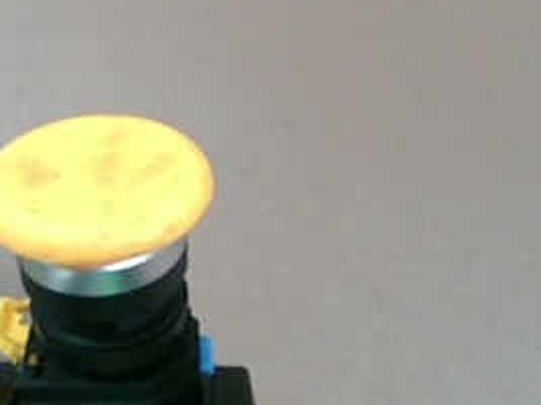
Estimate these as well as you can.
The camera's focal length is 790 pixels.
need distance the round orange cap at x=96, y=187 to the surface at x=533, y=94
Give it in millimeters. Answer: About 216 millimeters apart.
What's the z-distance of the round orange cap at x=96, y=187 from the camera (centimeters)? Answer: The camera is 11.9 centimeters from the round orange cap at x=96, y=187.
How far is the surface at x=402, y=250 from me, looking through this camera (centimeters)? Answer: Its depth is about 27.8 centimeters.
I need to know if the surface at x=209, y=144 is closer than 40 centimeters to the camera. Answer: Yes.
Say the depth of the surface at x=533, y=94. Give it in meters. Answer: The camera is 0.295 meters from the surface at x=533, y=94.
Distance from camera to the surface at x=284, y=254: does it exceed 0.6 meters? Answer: No.
